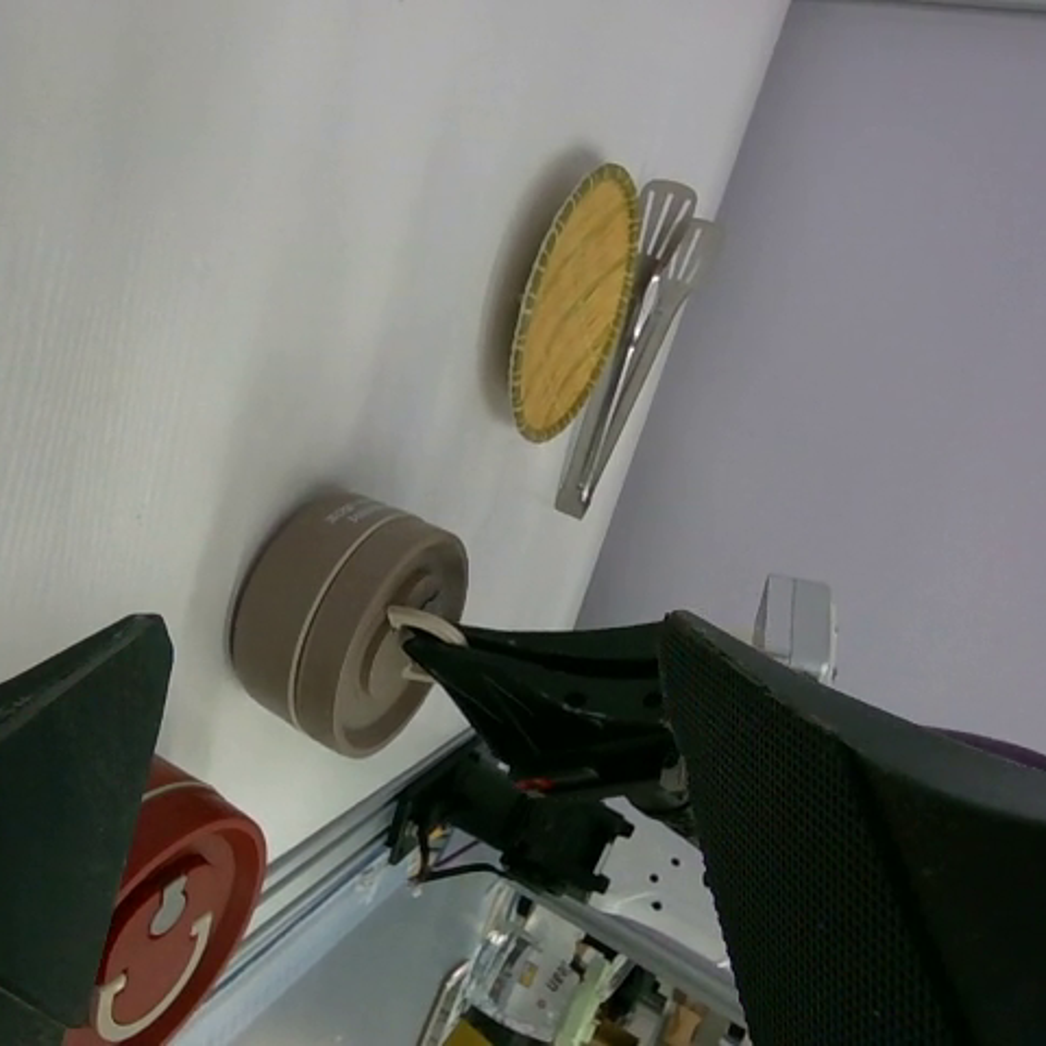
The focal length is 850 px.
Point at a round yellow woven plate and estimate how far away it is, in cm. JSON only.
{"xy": [587, 262], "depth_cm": 56.0}
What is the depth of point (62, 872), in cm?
10.6
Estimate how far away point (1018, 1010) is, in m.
0.06
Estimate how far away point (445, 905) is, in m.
0.89
